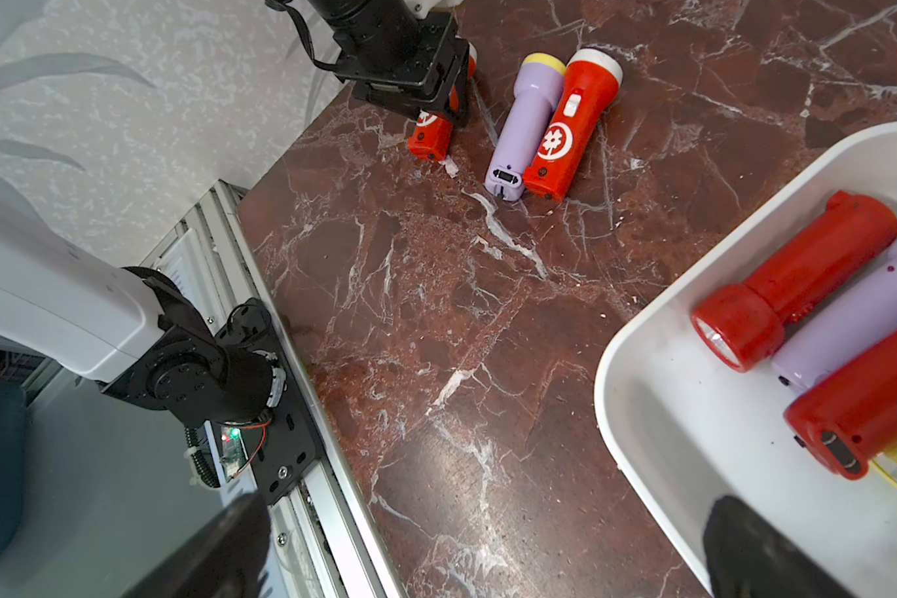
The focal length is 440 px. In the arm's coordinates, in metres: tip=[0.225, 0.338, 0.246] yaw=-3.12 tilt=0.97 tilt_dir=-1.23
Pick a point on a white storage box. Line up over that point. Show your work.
White storage box: pixel (610, 363)
Going straight down, the gripper lands at: (633, 494)
Gap right in the picture ~ 0.003 m
Gap up in the picture ~ 0.066 m
Picture right, in the arm's axes = (cos(yaw), sin(yaw)) = (cos(-3.12), sin(-3.12)) = (-1.000, -0.022)
Picture up, in the arm's axes = (-sin(yaw), cos(yaw)) = (0.022, -1.000)
Move = gap right * picture right + gap up * picture up = 0.003 * (-1.000, -0.022) + 0.066 * (0.022, -1.000) = (-0.002, -0.066) m
Target = tip + move = (0.225, 0.338) + (-0.002, -0.066) = (0.223, 0.272) m
Distance to move = sqrt((-0.002)**2 + (-0.066)**2) = 0.066 m
Already lined up (within 0.02 m)? 0.066 >= 0.02, so no
